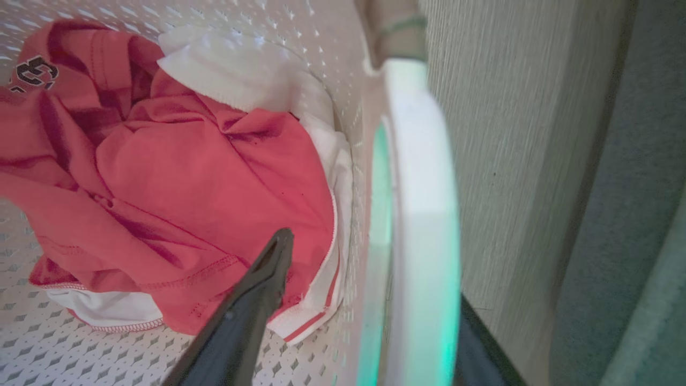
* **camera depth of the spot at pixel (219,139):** 160 millimetres.
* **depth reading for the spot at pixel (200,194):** 160 millimetres.
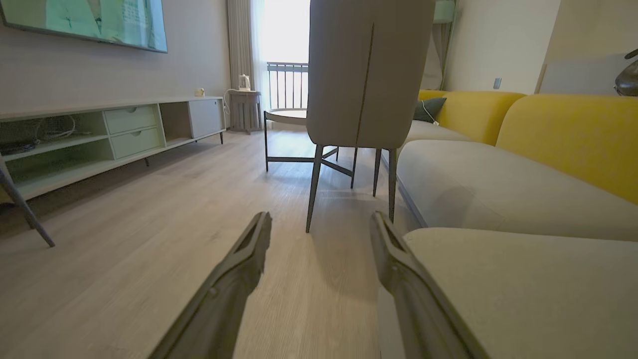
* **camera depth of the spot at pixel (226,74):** 3501 millimetres.
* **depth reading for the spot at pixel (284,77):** 3792 millimetres.
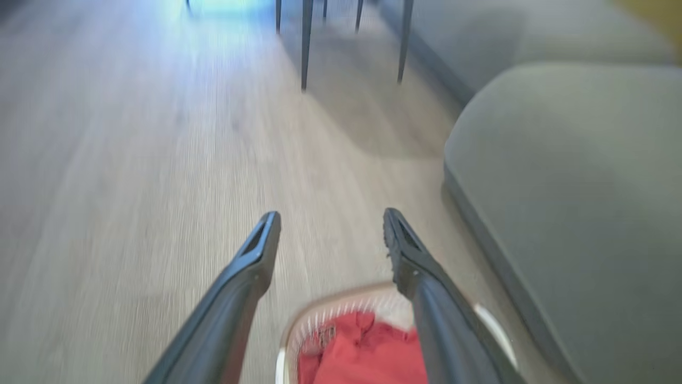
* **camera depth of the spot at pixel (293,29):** 1227 millimetres.
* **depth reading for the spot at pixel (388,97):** 963 millimetres.
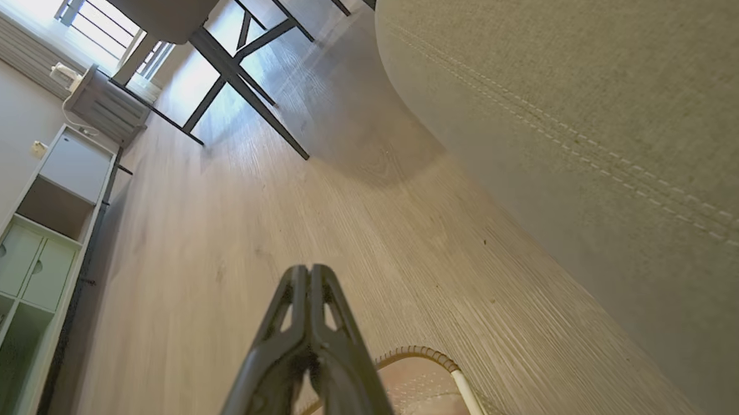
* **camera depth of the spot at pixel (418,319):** 638 millimetres.
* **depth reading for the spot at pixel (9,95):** 2659 millimetres.
